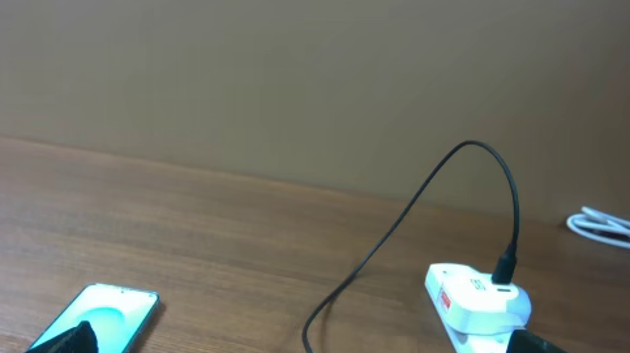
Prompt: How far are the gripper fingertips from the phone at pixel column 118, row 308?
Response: 30.0 centimetres

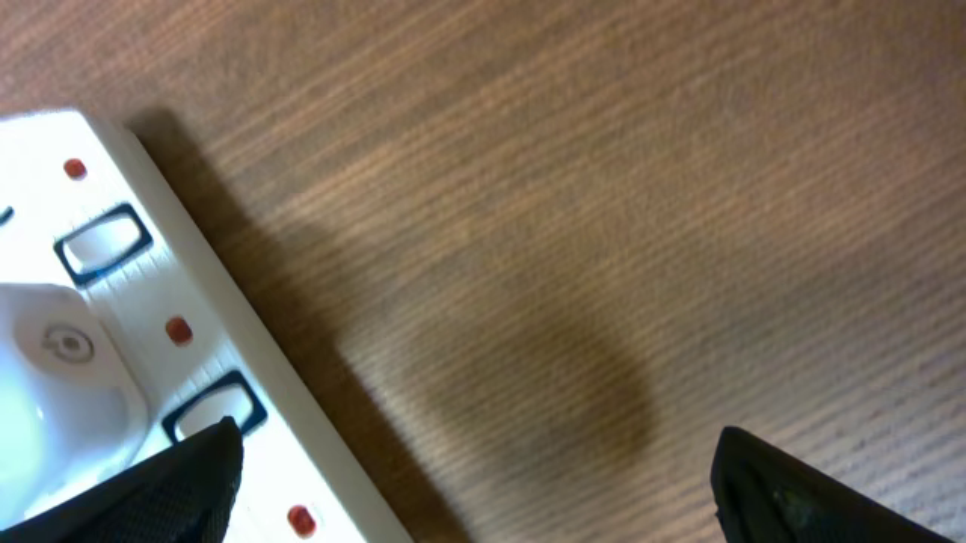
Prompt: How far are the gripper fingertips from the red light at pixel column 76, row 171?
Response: 12.6 centimetres

